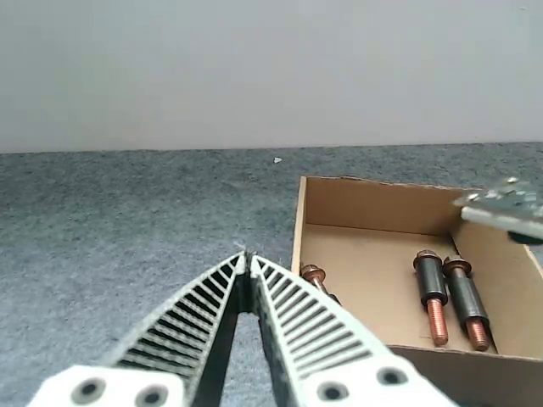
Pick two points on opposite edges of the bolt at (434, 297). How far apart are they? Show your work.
Physical size ~ 1.7 cm
Edge pixels: (421, 300), (446, 295)
Apparent size = sqrt((446 - 421)**2 + (300 - 295)**2) = 25 px
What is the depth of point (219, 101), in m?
0.435
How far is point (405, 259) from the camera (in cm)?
31.5
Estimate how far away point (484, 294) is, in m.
0.271
